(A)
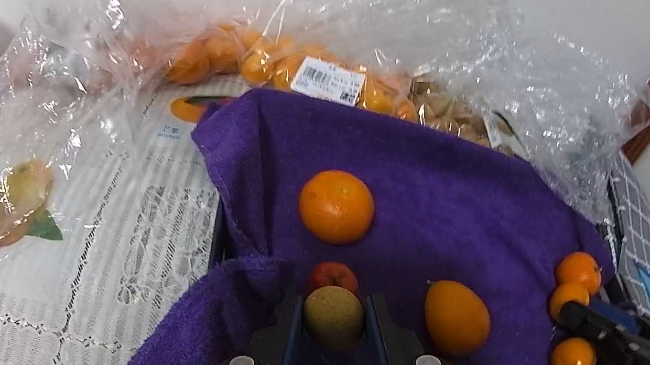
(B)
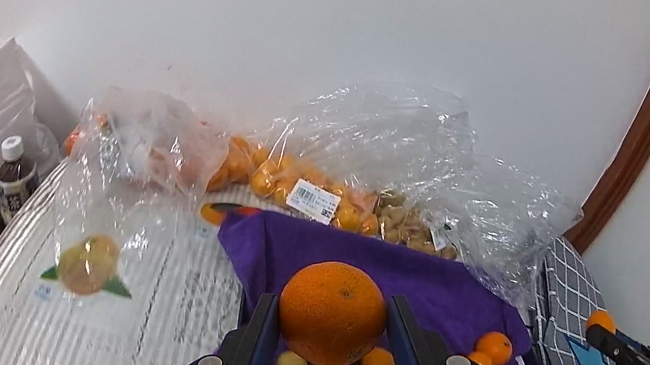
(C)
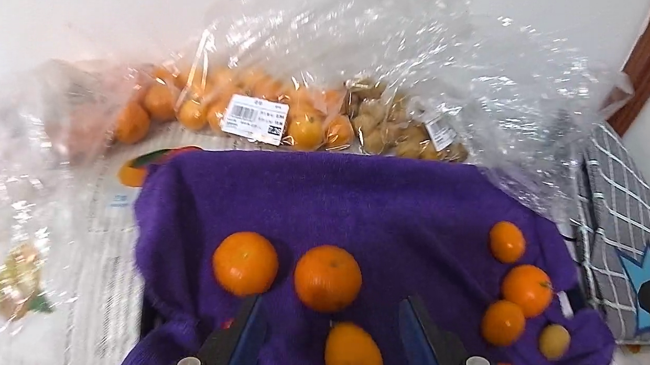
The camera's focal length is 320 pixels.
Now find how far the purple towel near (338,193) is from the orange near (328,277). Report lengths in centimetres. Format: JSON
{"answer_cm": 8.6}

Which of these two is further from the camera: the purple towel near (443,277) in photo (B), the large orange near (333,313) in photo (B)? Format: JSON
{"answer": "purple towel"}

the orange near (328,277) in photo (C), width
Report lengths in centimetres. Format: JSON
{"answer_cm": 4.2}

